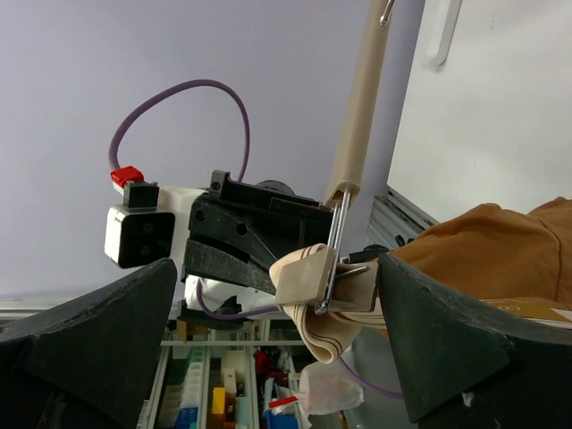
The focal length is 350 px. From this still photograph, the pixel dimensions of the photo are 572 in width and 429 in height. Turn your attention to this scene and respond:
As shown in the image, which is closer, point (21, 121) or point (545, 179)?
point (545, 179)

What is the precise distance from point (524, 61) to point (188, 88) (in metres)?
0.534

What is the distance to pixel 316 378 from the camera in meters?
0.841

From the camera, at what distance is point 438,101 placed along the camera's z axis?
57.8 cm

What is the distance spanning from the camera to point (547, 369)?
0.052 metres

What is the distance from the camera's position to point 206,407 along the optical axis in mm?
2698

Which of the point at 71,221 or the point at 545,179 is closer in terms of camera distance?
the point at 545,179

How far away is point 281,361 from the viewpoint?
3.062m

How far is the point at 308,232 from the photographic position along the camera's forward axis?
244mm

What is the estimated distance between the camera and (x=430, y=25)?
605 mm

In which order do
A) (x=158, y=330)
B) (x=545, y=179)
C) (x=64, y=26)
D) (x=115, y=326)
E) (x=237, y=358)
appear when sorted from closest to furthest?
(x=115, y=326)
(x=158, y=330)
(x=545, y=179)
(x=64, y=26)
(x=237, y=358)

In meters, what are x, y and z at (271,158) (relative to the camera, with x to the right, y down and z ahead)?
(-0.035, -0.122, 0.738)

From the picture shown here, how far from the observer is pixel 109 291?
102 millimetres

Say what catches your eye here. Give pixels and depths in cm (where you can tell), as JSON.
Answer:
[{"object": "underwear", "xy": [500, 251], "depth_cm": 23.4}, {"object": "hanger bar", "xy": [357, 116]}, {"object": "clip", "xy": [315, 277], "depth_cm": 14.9}]

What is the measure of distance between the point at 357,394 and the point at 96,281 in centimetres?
66.1

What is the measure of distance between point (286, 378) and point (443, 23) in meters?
2.943

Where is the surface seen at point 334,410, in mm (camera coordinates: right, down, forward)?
(112, 464, 840)

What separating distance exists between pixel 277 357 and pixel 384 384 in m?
2.558
